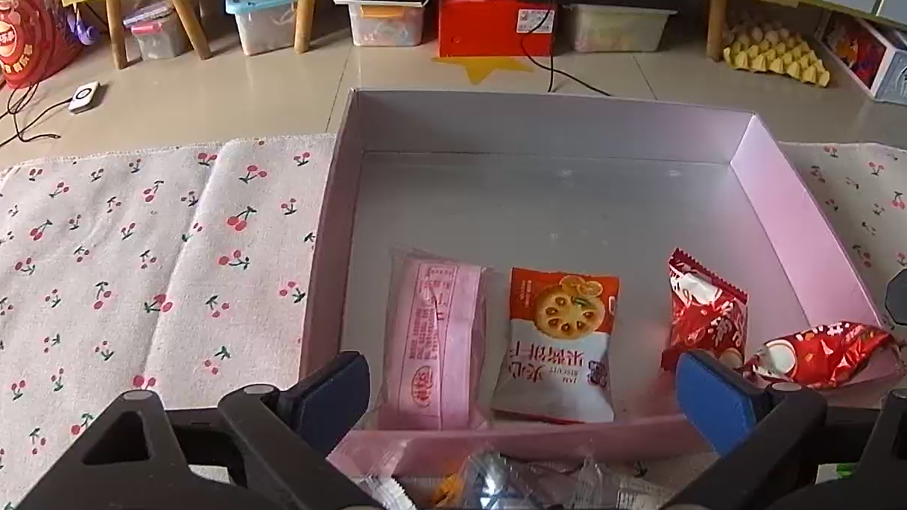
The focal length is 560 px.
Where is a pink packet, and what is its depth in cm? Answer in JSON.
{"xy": [438, 341], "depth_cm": 20.5}
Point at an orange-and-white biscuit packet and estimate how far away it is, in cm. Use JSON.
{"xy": [561, 345], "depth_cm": 22.8}
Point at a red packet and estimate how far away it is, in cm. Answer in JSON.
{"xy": [706, 312], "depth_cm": 23.7}
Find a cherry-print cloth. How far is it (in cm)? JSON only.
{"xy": [118, 259], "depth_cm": 24.7}
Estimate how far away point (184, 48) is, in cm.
99.5
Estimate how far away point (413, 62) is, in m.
1.02
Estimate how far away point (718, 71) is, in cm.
112.2
